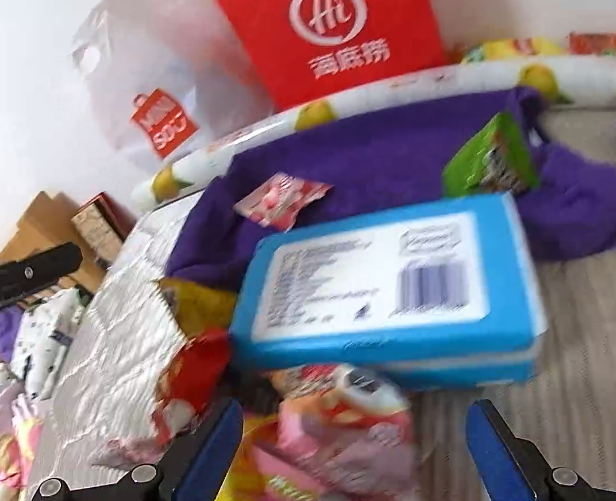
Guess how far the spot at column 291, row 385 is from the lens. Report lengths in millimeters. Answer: Approx. 147 millimeters.
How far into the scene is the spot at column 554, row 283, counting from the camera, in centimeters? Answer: Approx. 17.8 centimeters.
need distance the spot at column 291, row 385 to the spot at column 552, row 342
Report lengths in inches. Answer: Approx. 5.6 inches.
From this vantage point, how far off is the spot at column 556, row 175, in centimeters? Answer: Approx. 19.7 centimeters.
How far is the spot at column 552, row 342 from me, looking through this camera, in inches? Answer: Approx. 6.1 inches.
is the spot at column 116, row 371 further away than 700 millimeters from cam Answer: No.
